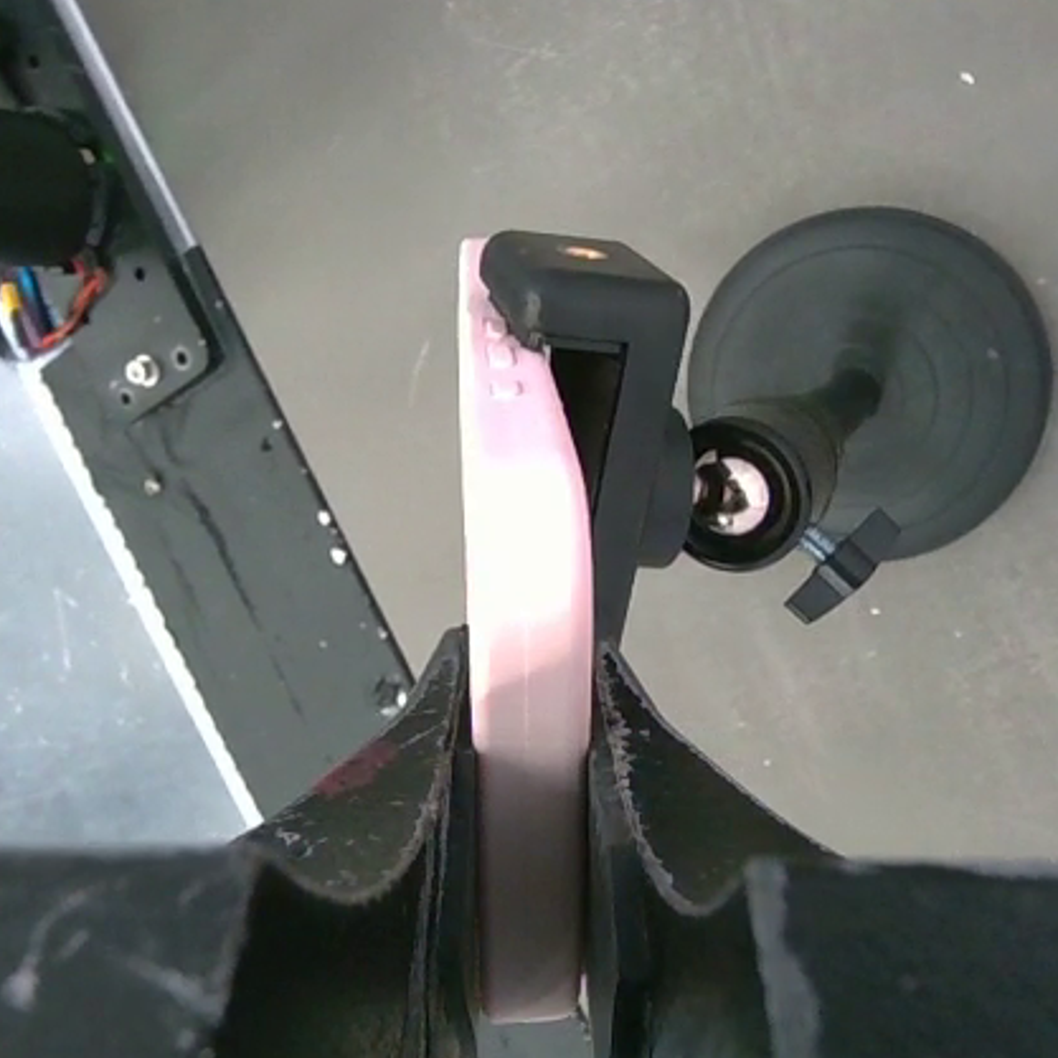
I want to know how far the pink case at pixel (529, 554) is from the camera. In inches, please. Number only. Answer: 3.7
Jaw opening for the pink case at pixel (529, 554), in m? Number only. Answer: 0.011
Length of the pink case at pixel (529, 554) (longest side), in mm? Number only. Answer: 81
